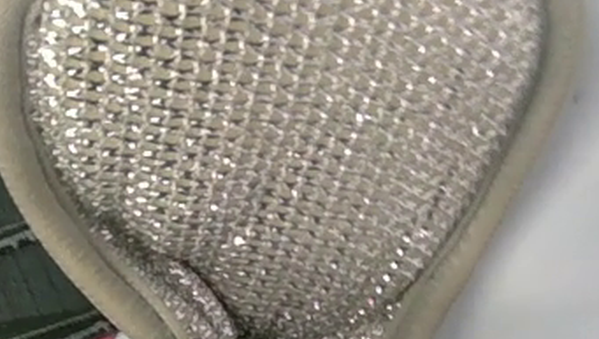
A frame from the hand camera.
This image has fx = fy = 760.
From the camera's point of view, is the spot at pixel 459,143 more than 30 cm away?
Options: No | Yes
No
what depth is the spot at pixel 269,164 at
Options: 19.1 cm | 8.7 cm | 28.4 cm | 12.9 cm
12.9 cm
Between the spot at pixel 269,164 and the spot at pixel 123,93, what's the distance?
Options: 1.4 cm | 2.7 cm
2.7 cm
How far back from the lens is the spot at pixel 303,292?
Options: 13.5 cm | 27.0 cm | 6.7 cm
13.5 cm
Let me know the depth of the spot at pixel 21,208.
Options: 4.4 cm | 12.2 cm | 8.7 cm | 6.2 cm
12.2 cm
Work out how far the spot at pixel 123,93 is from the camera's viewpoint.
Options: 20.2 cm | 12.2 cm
12.2 cm
